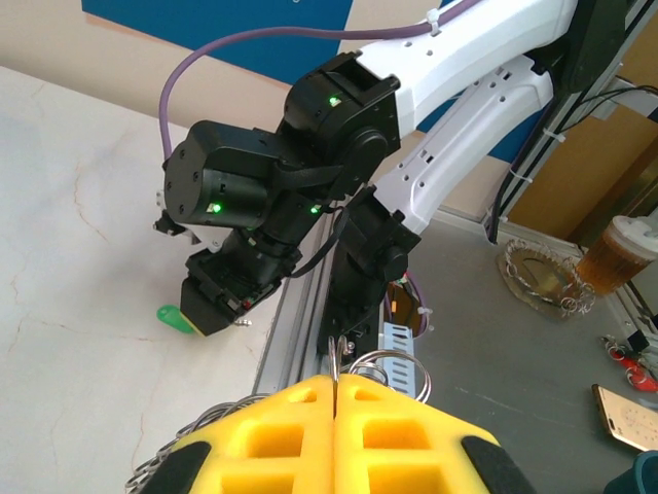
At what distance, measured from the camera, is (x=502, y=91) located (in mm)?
377

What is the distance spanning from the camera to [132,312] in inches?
16.54

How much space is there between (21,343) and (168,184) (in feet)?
0.739

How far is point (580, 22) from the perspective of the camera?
32.4 cm

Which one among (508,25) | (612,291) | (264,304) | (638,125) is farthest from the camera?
(638,125)

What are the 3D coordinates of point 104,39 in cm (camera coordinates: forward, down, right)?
(67.7, -34.9, -38.1)

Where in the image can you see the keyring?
[378, 359]

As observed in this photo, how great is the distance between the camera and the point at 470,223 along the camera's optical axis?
0.762 meters

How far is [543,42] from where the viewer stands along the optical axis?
333 millimetres

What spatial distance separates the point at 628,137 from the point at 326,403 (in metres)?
1.060

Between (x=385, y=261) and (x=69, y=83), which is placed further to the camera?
(x=69, y=83)

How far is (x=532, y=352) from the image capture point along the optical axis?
556 millimetres

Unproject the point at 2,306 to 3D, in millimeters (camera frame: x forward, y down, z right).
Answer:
(384, 57, -314)

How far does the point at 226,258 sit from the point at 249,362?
0.431 ft

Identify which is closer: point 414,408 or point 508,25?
point 414,408

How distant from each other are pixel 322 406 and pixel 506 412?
47.4cm

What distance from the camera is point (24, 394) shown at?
33.4cm

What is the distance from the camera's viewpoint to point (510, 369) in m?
0.520
